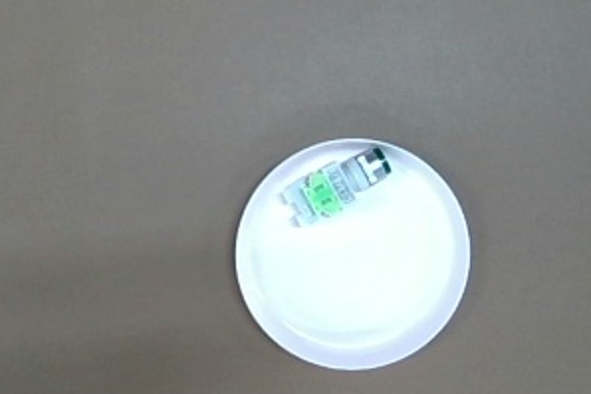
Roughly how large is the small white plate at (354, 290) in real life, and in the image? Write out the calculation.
True span ~ 18.5 cm
Edge pixels: (236, 254), (469, 254)
Span in the image = 469 - 236 = 233 px
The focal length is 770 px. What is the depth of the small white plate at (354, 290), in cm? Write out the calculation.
Distance from the camera = focal length * true span / span in the image = 770 * 18.5 / 233 = 61.1 cm
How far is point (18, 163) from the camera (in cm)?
62.9
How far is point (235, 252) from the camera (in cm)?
62.8
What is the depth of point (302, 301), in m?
0.625
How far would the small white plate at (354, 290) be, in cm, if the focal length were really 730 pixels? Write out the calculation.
Distance from the camera = focal length * true span / span in the image = 730 * 18.5 / 233 = 58.0 cm
